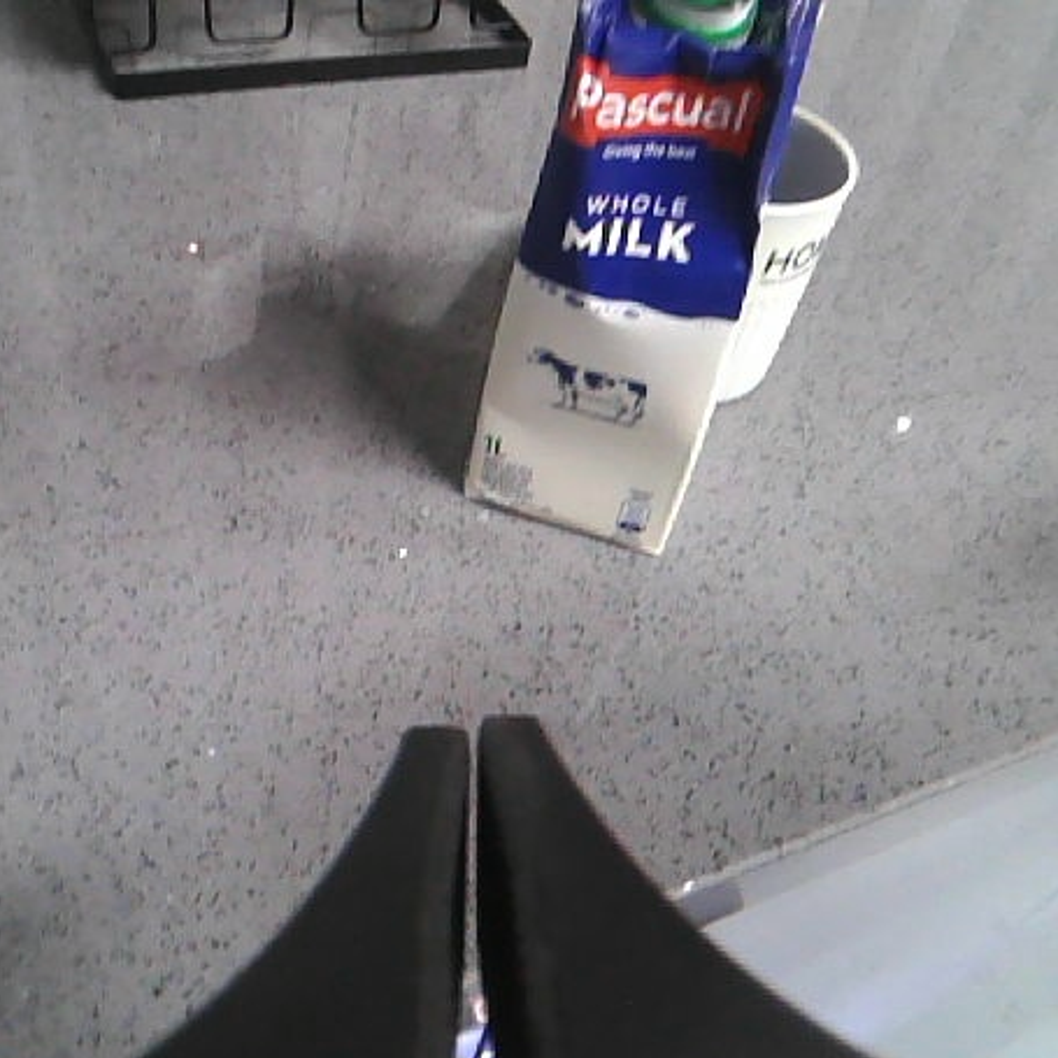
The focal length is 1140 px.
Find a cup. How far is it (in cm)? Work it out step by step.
Location: (815, 180)
Endpoints: (747, 391), (831, 127)
Size in pixels = sqrt((831 - 747)**2 + (391 - 127)**2) = 277 px
Actual size ~ 10.4 cm
Depth = focal length * actual size / size in pixels = 1140 * 10.4 / 277 = 42.8 cm
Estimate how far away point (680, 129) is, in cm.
29.7
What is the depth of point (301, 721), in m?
0.35
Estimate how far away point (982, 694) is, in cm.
38.5
